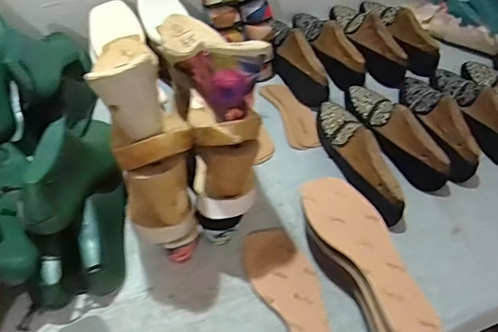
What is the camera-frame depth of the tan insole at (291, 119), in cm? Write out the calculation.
Opposite edges: (275, 83), (312, 148)
True size across the line of sight: about 13.7 cm
Apparent size = sqrt((312 - 275)^2 + (148 - 83)^2) = 75 px
Focal length: about 450 px
Distance = focal length * true size / apparent size = 450 * 13.7 / 75 = 82.2 cm
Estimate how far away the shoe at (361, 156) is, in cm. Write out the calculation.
Opposite edges: (321, 104), (402, 216)
True size across the line of sight: about 22.7 cm
Apparent size = sqrt((402 - 321)^2 + (216 - 104)^2) = 138 px
Distance = focal length * true size / apparent size = 450 * 22.7 / 138 = 74.0 cm
